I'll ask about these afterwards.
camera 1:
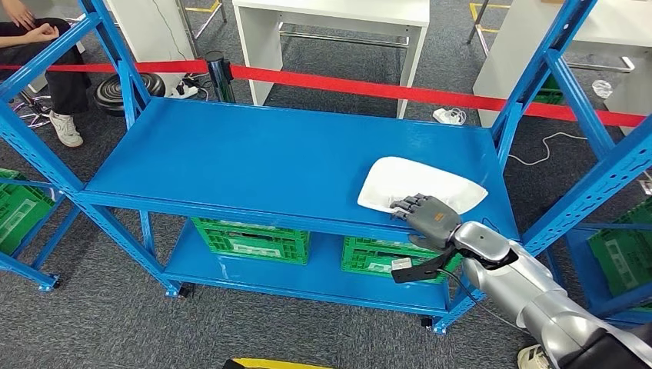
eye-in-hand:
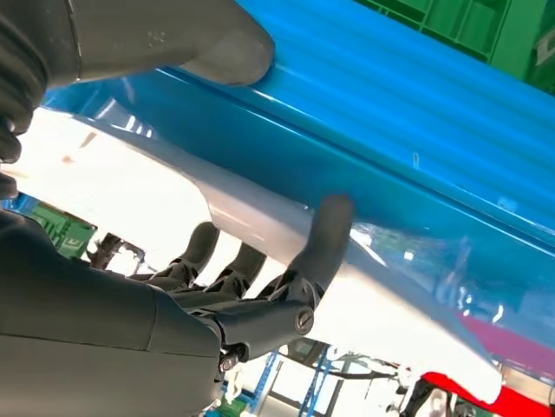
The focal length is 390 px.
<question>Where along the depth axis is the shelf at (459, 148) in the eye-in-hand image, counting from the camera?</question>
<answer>~14.0 cm</answer>
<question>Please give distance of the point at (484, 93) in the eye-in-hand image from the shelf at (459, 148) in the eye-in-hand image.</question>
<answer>~2.3 cm</answer>
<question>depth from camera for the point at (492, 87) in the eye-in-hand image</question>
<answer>~14.2 cm</answer>
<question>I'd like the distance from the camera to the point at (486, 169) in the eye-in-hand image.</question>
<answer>~14.0 cm</answer>
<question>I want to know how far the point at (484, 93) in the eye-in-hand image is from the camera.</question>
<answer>~14.2 cm</answer>
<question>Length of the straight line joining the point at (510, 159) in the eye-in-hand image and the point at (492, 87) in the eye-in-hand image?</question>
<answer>~2.7 cm</answer>
